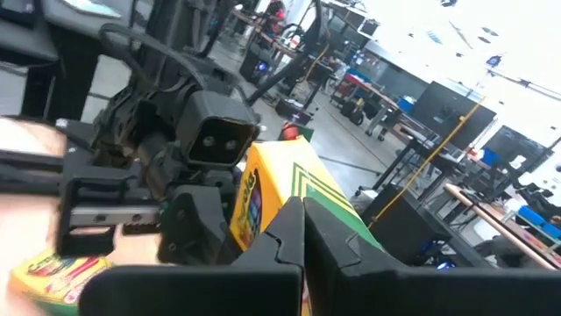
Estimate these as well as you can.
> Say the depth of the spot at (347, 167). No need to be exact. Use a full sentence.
Along the camera's viewing axis, the spot at (347, 167) is 3.4 m out.
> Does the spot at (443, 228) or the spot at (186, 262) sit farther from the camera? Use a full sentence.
Of the two, the spot at (443, 228) and the spot at (186, 262), the farther is the spot at (443, 228).
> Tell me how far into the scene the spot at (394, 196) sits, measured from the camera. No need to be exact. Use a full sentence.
From the lens, the spot at (394, 196) is about 2.4 m away.
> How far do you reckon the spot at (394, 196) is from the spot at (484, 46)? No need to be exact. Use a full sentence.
The 3D distance between the spot at (394, 196) and the spot at (484, 46) comes to 3.4 m.
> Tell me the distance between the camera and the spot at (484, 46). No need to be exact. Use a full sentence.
In this image, the depth of the spot at (484, 46) is roughly 4.1 m.
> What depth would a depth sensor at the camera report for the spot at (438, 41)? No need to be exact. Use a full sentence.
The distance between the lens and the spot at (438, 41) is 4.5 m.
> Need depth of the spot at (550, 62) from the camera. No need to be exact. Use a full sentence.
The spot at (550, 62) appears at a camera distance of 3.6 m.
